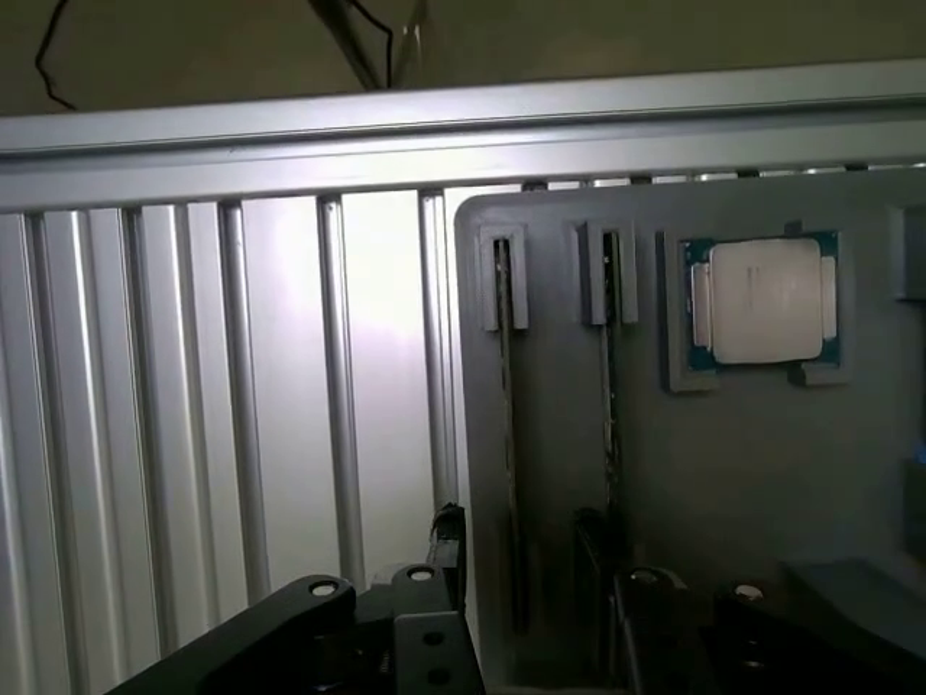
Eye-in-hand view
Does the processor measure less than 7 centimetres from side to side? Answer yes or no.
yes
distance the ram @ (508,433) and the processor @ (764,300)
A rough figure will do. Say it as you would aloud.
ten centimetres
